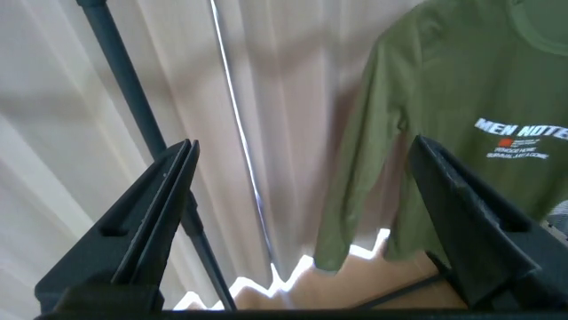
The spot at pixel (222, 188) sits 66.7 centimeters from the camera.
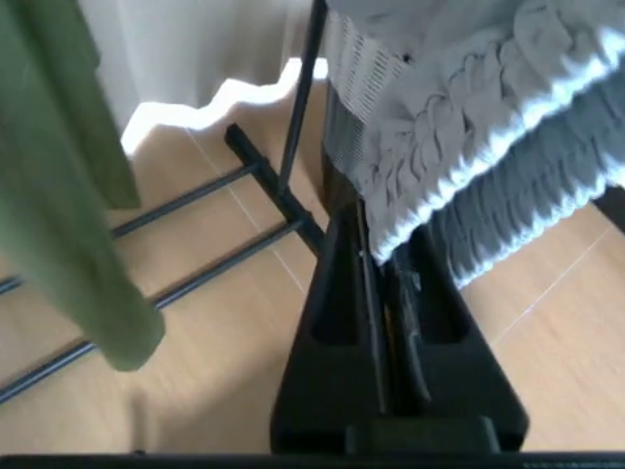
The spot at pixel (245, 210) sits 82.6 centimeters from the camera.
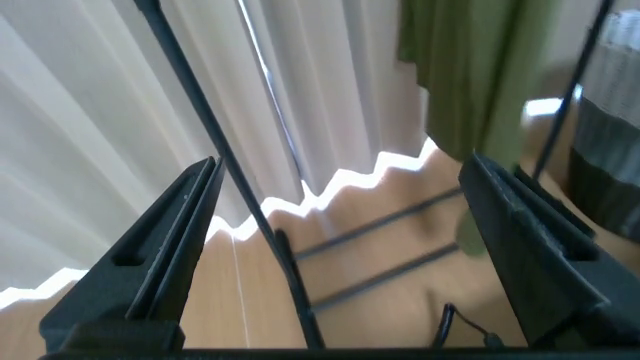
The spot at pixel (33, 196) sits 72.7 centimeters from the camera.
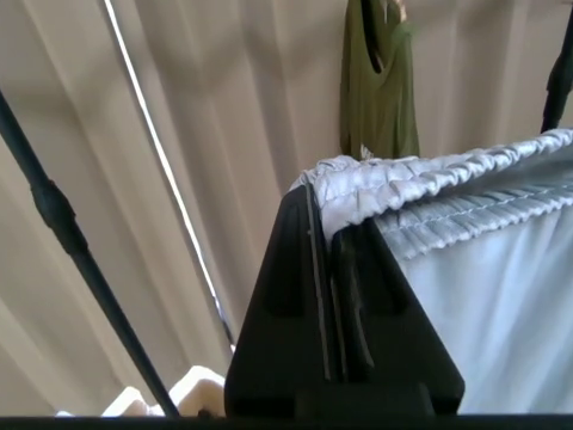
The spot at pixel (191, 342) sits 92.6 centimeters from the camera.
